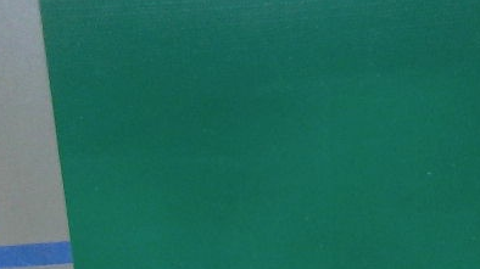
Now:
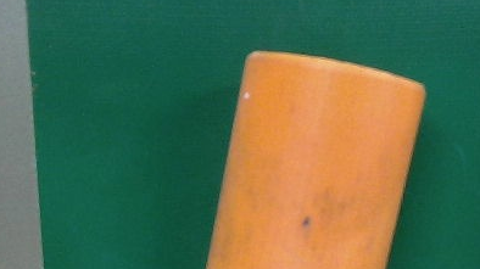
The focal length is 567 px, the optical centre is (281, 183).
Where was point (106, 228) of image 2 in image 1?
[114, 34]
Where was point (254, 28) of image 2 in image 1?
out of view
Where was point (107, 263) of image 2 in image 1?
[118, 73]
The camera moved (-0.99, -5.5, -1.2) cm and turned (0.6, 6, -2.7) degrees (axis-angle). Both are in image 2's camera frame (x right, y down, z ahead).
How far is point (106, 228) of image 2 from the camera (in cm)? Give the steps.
In image 1: (114, 34)
Lens distortion: small
Corrected for the turn = (114, 34) rotated by (-0.6, -6, 2.7) degrees = (55, 26)
Parallax in y = 26 - 228 = -202 px
Pixels from centre = 26 - 183 = -157 px
Depth = (focal length × move down - pixels from centre × move ahead) / parallax = (567 × (-5.5) - (-157) × (-1.2)) / (-202) = (-3118.5 - 188.4) / (-202) = -3306.9 / (-202) = 16.4 cm
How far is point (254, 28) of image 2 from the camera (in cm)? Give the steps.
In image 1: out of view, so can't triangulate
Estimated depth ≈ 15.8 cm
